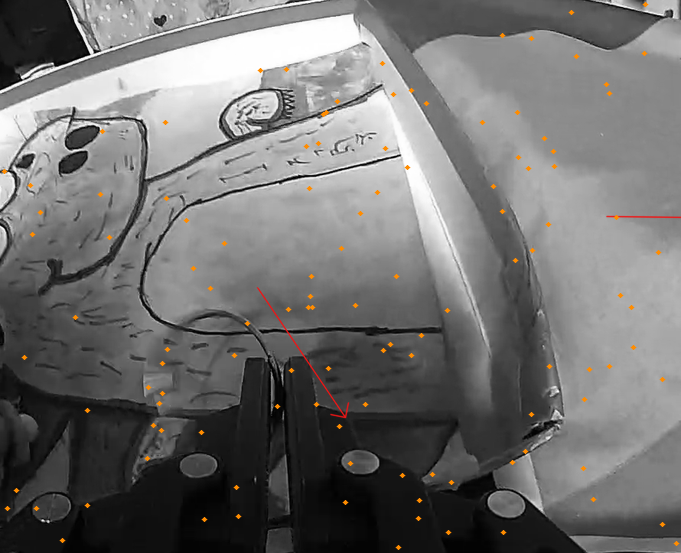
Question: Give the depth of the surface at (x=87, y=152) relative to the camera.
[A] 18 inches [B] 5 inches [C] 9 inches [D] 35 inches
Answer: C

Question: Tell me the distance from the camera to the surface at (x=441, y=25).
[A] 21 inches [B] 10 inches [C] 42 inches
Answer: B

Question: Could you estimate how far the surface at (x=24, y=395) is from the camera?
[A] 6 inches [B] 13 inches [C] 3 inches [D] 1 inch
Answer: A

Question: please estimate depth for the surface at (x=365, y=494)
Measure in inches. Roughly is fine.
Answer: 3 inches

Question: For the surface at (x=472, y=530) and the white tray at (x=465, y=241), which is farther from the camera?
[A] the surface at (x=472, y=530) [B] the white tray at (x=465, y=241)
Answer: B

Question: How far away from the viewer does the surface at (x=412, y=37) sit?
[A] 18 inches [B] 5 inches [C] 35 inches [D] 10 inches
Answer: D

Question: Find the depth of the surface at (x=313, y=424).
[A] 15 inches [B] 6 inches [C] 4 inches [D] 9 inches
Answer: C

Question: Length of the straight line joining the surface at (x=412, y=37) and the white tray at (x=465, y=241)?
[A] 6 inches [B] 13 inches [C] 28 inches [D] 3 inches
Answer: A

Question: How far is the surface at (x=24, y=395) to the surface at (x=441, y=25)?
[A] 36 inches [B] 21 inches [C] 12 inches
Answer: C

